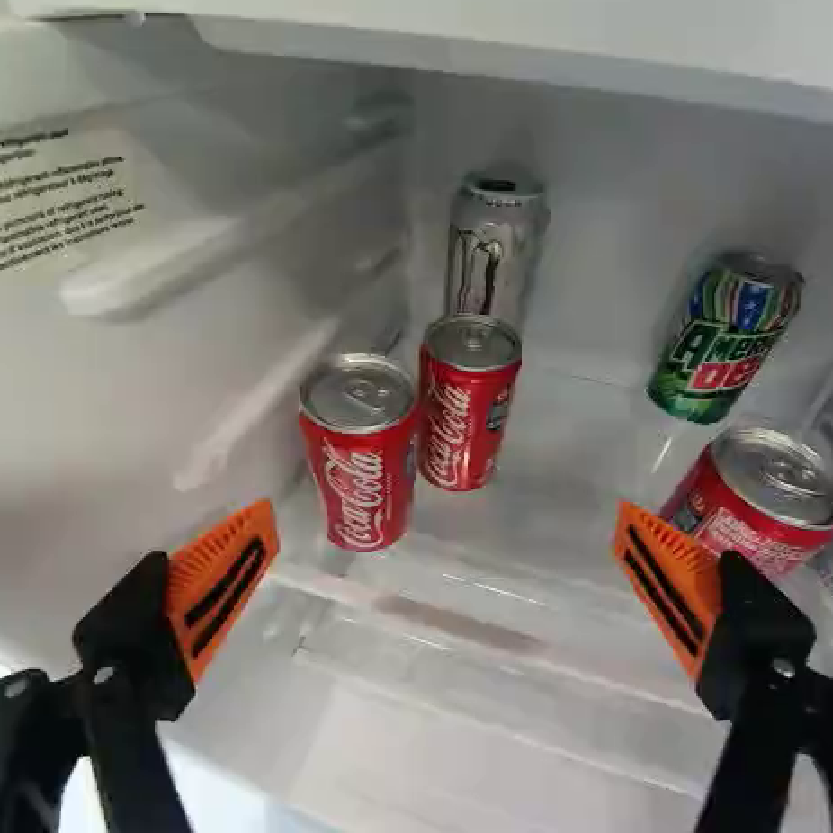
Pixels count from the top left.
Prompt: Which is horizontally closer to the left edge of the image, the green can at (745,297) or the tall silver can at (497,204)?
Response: the tall silver can

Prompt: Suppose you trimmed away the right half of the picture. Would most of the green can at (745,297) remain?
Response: no

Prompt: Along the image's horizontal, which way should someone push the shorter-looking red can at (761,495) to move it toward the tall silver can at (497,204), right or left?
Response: left

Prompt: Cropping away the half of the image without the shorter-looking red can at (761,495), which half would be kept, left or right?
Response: right

